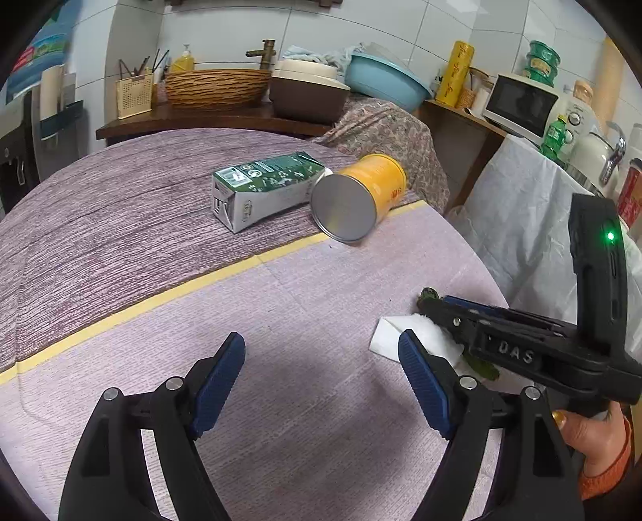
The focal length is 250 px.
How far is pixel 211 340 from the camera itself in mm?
140

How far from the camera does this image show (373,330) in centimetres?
17.5

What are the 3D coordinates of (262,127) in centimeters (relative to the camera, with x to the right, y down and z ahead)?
(-16.7, -39.5, 59.2)

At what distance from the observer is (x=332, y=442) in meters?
0.113

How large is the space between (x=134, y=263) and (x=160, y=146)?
0.958ft

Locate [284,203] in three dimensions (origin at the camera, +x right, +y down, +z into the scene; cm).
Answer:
(-3.7, -6.3, 23.1)

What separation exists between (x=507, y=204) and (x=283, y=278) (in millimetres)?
657

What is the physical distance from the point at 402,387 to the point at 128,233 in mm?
266

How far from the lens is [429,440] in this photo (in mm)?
120

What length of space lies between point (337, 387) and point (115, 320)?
0.158 meters

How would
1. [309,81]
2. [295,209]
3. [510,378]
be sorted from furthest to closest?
[309,81] > [295,209] > [510,378]

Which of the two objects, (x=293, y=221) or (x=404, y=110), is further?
(x=404, y=110)

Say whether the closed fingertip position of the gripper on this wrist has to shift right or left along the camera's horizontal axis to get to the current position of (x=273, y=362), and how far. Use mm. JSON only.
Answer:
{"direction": "left", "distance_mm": 30}

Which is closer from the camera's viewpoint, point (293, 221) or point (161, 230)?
point (161, 230)

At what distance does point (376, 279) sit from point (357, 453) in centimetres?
14.4

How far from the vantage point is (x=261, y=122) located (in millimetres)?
583

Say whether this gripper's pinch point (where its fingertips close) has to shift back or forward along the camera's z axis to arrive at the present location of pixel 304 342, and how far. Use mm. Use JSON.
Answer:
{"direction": "forward", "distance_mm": 25}

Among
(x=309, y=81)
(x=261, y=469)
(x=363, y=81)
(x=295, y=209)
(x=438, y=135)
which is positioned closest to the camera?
(x=261, y=469)

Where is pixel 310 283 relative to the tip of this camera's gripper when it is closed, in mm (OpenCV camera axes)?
(-9, -23, 62)

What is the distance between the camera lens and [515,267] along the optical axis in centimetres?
51.1

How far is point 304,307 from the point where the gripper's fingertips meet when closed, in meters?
0.048

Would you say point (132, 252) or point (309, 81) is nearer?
point (132, 252)

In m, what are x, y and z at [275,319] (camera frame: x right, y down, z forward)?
(-0.032, 0.034, 0.163)

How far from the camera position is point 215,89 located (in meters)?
0.515

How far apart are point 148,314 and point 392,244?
23.6 centimetres

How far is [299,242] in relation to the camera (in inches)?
8.83

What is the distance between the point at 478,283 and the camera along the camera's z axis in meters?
0.252
